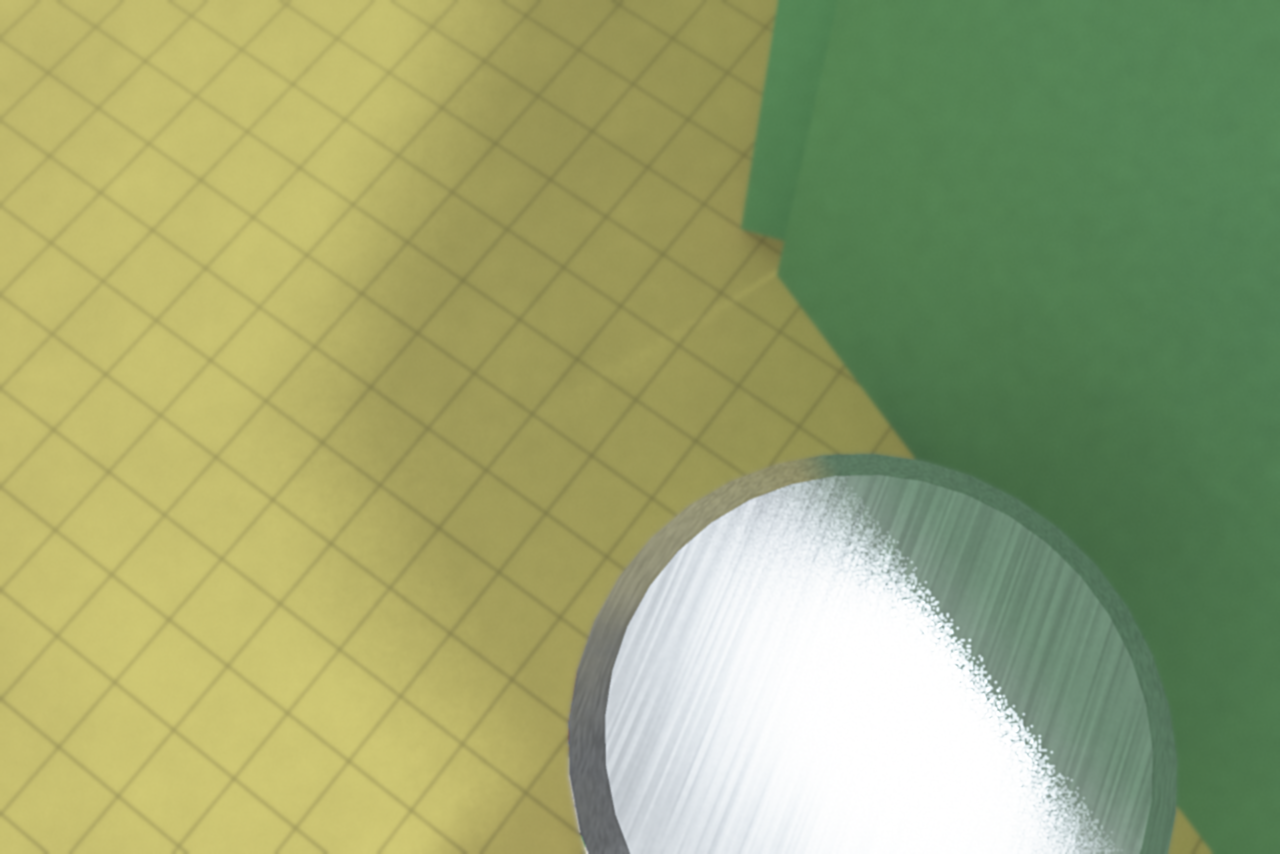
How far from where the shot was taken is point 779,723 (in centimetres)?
15.7

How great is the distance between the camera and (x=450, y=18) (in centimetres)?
33.2

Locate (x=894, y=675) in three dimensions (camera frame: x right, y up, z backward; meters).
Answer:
(0.027, -0.027, -0.159)

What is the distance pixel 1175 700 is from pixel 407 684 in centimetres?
13.8

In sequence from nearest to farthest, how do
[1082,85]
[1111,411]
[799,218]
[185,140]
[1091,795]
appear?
1. [1091,795]
2. [1082,85]
3. [1111,411]
4. [799,218]
5. [185,140]

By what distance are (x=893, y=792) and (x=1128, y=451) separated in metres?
0.09

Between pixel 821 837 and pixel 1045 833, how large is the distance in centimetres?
2.3

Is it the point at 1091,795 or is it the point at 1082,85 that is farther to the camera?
the point at 1082,85

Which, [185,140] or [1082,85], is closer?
[1082,85]

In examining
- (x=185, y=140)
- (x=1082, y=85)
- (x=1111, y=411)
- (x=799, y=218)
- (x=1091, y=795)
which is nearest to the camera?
(x=1091, y=795)

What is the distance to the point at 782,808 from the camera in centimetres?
15.4

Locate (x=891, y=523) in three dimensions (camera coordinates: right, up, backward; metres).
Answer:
(0.028, -0.011, -0.164)

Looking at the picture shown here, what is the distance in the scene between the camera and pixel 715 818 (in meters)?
0.15

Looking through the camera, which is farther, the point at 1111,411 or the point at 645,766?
the point at 1111,411

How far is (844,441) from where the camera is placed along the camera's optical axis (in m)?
0.30

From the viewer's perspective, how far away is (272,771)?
10.77 inches

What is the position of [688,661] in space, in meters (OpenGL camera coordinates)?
(0.005, -0.025, -0.159)

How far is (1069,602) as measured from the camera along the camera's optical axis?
16.2cm

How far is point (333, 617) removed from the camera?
0.931ft

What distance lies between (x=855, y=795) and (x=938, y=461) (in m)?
0.14

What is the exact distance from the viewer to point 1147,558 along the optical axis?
0.759ft

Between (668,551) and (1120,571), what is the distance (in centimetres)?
10.9
